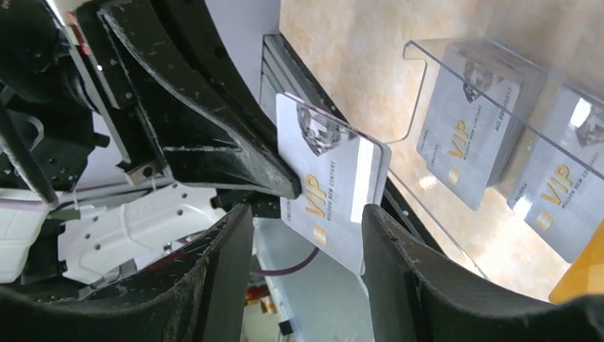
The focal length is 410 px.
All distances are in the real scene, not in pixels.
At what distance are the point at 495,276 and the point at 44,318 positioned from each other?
12.54 inches

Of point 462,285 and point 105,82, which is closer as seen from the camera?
point 462,285

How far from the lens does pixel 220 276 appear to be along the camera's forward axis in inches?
3.81

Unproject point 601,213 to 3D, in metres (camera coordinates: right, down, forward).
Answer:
(0.159, 0.023, 0.211)

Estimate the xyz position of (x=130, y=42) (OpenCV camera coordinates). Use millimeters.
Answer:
(-78, -59, 188)

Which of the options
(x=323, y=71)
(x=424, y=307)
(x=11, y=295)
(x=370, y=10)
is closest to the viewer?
(x=11, y=295)

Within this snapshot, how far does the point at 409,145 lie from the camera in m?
0.375

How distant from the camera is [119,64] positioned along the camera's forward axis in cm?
20.1

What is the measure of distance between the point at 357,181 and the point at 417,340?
0.101 metres

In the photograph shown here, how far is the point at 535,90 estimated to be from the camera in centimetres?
23.1

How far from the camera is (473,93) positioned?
0.240m

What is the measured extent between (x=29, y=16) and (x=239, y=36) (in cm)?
49.2

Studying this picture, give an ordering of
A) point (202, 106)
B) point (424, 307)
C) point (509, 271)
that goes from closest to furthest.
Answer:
point (424, 307)
point (202, 106)
point (509, 271)

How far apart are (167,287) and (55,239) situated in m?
0.479

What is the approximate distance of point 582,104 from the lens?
0.209 metres

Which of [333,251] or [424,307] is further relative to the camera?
[333,251]

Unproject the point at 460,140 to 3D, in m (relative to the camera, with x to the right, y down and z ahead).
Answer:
(0.102, -0.020, 0.259)

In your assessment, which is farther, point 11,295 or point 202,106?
point 202,106

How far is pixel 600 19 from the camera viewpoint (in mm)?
197

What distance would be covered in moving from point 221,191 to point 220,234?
0.368 m

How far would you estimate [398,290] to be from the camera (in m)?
0.089

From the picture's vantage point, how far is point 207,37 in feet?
0.691

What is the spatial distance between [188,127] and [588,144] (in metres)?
0.213
